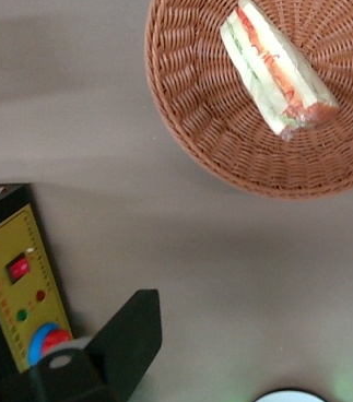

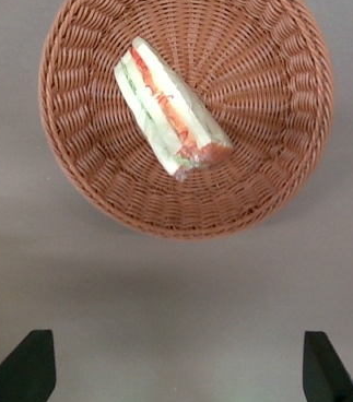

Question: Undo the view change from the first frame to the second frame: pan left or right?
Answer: left

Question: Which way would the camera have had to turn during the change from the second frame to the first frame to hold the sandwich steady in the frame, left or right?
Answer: right

